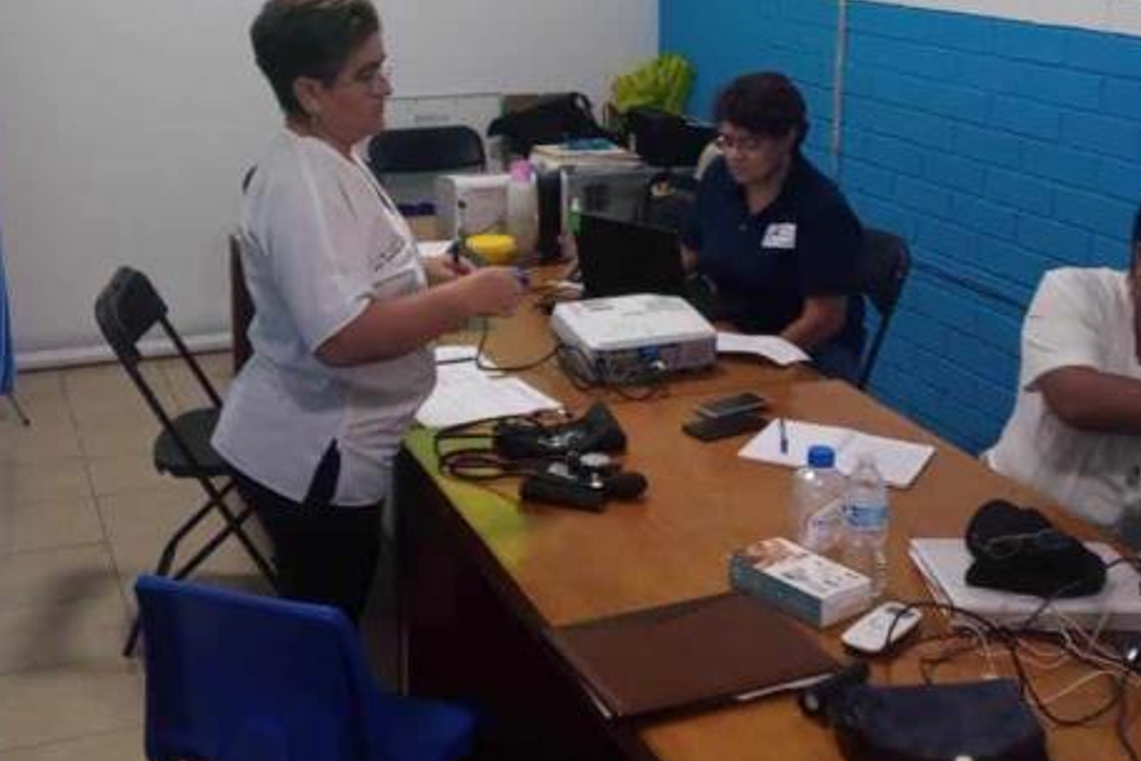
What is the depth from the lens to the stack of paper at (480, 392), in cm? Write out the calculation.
Edge pixels: (418, 422), (555, 400)
Physical size parallel to the image plane ≈ 25.8 cm
Size in pixels = √((555 - 418)² + (422 - 400)²) = 139 px
Focal length ≈ 1490 px
Distance from the camera = focal length · physical size / size in pixels = 1490 · 25.8 / 139 = 276.6 cm
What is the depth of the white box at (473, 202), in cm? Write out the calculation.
Edge pixels: (436, 205), (508, 205)
Physical size parallel to the image plane ≈ 18.4 cm
Size in pixels = 508 - 436 = 72 px
Distance from the camera = focal length · physical size / size in pixels = 1490 · 18.4 / 72 = 380.8 cm
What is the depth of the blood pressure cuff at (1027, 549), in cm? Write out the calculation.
Edge pixels: (963, 539), (1107, 566)
Physical size parallel to the image plane ≈ 19.3 cm
Size in pixels = √((1107 - 963)² + (566 - 539)²) = 147 px
Distance from the camera = focal length · physical size / size in pixels = 1490 · 19.3 / 147 = 195.6 cm
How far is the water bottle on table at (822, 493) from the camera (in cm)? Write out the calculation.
Edge pixels: (818, 443), (818, 553)
Physical size parallel to the image plane ≈ 16.9 cm
Size in pixels = 553 - 443 = 110 px
Distance from the camera = focal length · physical size / size in pixels = 1490 · 16.9 / 110 = 228.9 cm
